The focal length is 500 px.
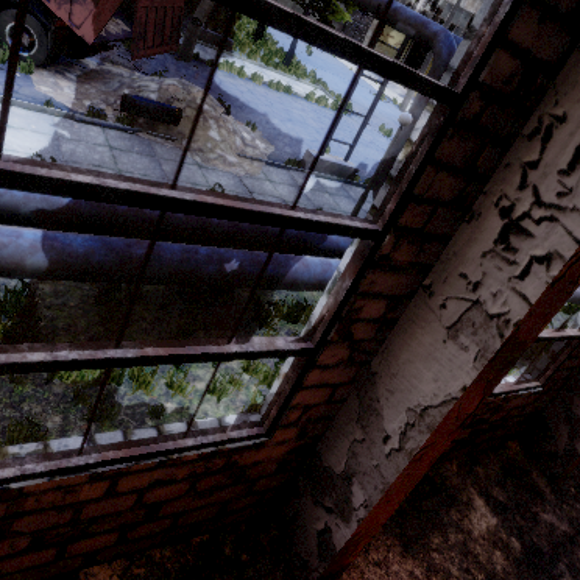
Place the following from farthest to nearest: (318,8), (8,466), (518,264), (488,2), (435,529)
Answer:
(318,8), (435,529), (8,466), (518,264), (488,2)

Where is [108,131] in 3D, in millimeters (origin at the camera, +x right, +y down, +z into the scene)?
(-4058, -3679, 11996)

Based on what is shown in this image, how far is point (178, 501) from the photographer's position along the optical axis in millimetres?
4344

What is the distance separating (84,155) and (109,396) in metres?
6.23

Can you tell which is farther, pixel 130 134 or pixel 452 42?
pixel 130 134

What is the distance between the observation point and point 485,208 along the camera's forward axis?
10.8ft

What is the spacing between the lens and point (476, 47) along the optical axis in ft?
8.52

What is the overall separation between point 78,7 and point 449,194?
1177cm

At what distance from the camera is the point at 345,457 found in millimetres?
4447

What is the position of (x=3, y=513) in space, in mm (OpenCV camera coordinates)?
(-1729, 1369, 3494)

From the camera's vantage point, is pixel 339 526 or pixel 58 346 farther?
pixel 339 526

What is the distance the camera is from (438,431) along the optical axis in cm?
368

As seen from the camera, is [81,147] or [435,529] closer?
[435,529]

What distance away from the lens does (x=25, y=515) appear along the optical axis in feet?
11.8

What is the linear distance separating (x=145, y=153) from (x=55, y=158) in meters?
2.17

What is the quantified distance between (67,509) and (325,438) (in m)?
2.05

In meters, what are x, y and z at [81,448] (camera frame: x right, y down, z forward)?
(-1.34, 1.03, 3.62)

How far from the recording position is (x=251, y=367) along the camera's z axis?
291 inches

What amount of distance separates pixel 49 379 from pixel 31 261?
1338 millimetres

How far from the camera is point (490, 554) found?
5.97 meters

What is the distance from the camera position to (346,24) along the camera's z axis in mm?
49226

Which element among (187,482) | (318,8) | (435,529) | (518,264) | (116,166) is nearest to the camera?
(518,264)

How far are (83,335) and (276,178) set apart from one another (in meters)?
8.24
